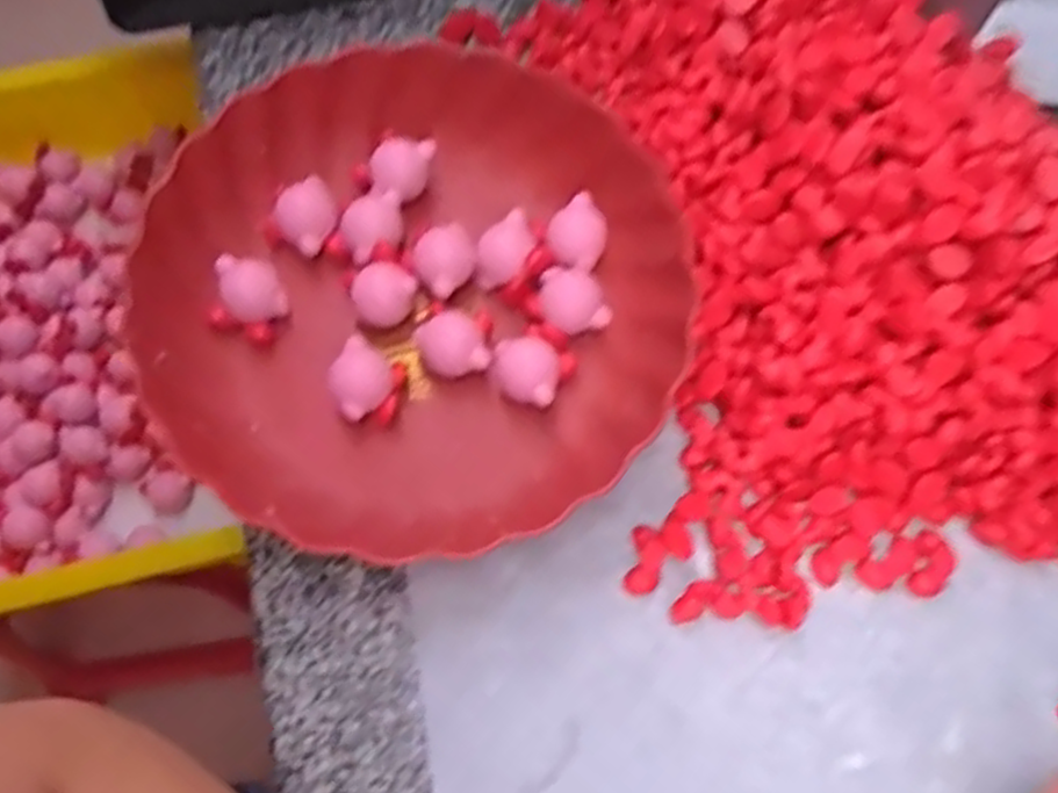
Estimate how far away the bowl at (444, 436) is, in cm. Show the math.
Edge pixels: (127, 302), (696, 302)
Real size ≈ 26.4 cm
Apparent size = 696 − 127 = 569 px
Focal length ≈ 860 px
Distance = focal length × real size ÷ apparent size = 860 × 26.4 ÷ 569 = 39.9 cm
